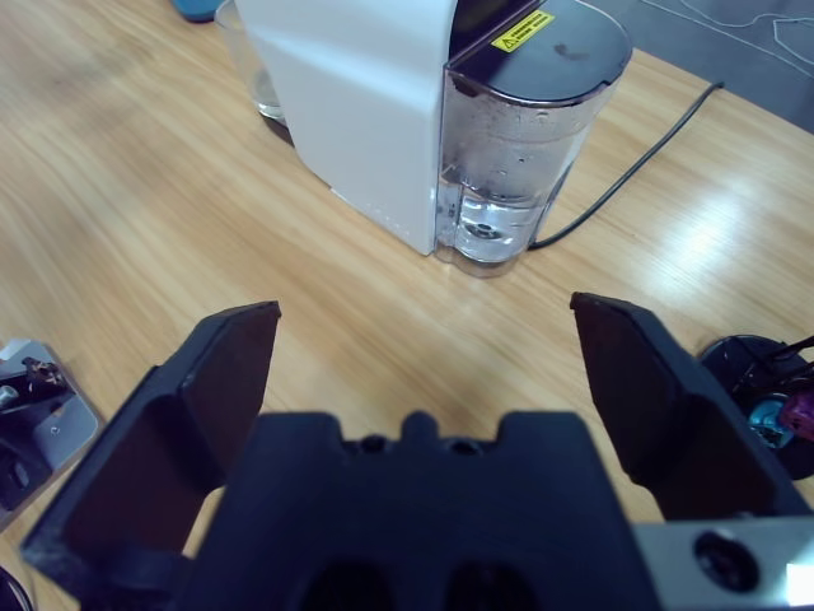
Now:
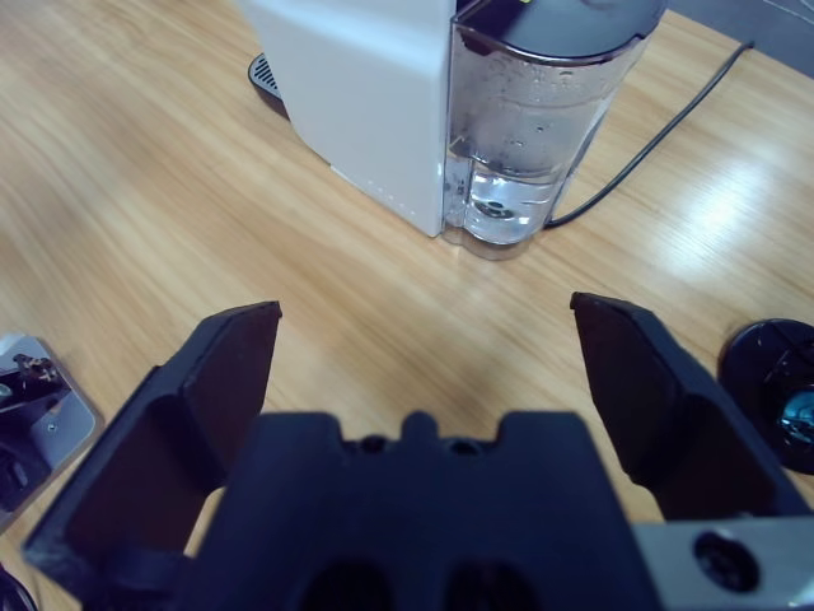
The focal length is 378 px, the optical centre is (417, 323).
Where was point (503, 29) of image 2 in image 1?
[488, 75]
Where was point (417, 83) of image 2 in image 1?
[412, 118]
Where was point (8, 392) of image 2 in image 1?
[14, 394]
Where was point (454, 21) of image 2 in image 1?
[446, 67]
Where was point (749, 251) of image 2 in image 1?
[718, 273]
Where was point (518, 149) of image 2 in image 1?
[502, 177]
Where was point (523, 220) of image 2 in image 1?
[508, 241]
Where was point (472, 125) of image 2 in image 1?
[462, 155]
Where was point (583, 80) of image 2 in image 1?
[557, 120]
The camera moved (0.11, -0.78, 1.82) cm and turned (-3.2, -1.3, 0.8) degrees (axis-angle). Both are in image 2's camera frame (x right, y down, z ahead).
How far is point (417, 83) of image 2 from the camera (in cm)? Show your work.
Match in image 1: (412, 118)
Lens distortion: small
With the camera's turn undone = (412, 118) rotated by (3.2, 1.3, -0.8) degrees = (417, 90)
Disparity in y = 90 - 83 = 7 px, too small to triangulate
Estimated depth ≈ 19.8 cm
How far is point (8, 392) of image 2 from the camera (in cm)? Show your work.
Match in image 1: (14, 394)
Lens distortion: too large to triangulate
Estimated depth ≈ 24.6 cm
